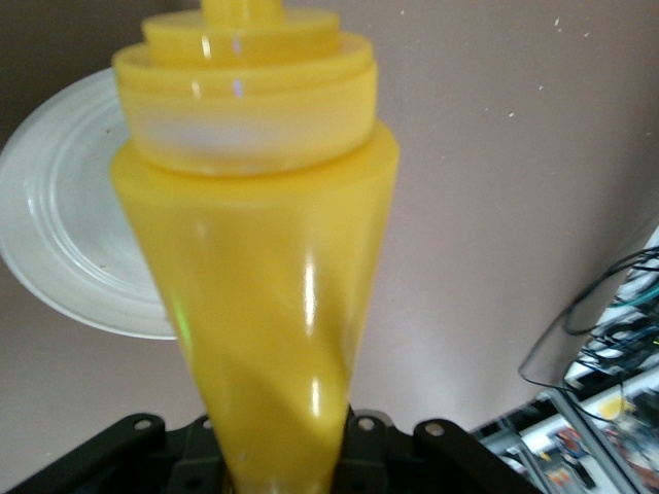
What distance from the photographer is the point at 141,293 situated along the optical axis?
25.6 cm

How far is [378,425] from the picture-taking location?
117mm

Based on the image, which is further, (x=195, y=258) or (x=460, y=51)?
(x=460, y=51)

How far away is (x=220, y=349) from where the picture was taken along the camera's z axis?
0.107 meters

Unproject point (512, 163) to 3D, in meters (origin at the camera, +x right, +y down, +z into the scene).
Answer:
(0.145, -0.069, 0.319)

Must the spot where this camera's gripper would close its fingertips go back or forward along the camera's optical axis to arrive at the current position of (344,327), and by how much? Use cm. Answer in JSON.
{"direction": "forward", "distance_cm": 6.7}

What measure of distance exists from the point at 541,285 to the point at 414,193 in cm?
32.5

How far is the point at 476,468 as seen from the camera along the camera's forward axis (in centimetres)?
9.7

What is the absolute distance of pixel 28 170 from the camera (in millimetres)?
167

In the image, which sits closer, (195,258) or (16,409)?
(195,258)

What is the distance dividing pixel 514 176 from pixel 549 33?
0.117 metres

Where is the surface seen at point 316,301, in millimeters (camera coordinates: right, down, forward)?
(-7, 25, 193)

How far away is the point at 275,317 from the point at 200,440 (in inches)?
1.55

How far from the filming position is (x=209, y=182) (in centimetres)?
17.8

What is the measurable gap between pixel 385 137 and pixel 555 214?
246 mm

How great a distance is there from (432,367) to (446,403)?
0.788 feet

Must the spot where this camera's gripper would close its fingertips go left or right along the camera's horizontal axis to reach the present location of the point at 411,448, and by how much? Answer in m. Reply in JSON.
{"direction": "right", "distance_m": 0.032}

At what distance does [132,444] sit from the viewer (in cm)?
9.9

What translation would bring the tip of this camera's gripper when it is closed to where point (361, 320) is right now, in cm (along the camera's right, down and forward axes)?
(3.0, -1.2, 9.9)

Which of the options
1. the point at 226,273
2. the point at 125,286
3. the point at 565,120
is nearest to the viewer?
the point at 226,273

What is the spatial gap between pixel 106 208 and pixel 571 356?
95.6 centimetres

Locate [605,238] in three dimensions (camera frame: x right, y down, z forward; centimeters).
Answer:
(34.4, -1.3, 49.5)

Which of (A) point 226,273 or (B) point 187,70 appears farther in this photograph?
(B) point 187,70

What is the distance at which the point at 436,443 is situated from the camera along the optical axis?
0.104 m

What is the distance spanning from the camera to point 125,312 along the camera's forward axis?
0.831ft

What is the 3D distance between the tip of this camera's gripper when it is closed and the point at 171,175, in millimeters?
112

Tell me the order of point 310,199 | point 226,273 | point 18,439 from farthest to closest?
point 18,439 > point 310,199 > point 226,273
